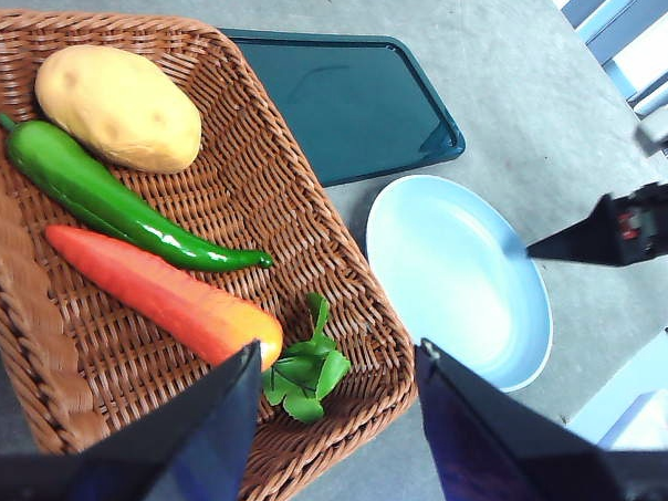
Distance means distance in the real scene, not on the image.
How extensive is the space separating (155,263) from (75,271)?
0.045 meters

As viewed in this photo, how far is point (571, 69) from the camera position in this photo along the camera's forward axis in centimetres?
83.0

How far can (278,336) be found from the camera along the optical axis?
0.918 feet

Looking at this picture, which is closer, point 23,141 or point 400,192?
point 23,141

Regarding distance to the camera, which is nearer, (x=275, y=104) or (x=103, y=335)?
(x=103, y=335)

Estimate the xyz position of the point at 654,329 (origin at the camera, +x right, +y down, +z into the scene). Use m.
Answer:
(0.369, 0.091, 0.576)

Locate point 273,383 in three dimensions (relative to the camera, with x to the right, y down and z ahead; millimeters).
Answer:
(-34, 75, 282)

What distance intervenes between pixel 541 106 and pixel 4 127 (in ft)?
2.118

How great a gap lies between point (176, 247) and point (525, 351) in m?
0.313

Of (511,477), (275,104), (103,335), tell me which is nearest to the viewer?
(511,477)

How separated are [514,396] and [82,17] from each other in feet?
1.367

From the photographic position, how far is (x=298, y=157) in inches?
13.22

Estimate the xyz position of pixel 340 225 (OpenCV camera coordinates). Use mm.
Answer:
(4, -17, 326)

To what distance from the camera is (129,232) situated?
0.947ft

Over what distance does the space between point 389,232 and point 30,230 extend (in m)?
0.266

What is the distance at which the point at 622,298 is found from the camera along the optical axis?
0.573 meters

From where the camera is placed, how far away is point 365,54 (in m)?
0.549

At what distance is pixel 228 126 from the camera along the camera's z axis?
0.358 meters

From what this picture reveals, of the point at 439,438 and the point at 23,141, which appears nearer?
the point at 439,438

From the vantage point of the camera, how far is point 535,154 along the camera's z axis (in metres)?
0.635

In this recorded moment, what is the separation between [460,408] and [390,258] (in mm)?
339

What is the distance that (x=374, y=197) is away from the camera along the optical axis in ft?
1.478

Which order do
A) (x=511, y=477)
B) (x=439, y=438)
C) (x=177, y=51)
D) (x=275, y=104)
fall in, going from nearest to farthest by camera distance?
(x=511, y=477), (x=439, y=438), (x=177, y=51), (x=275, y=104)
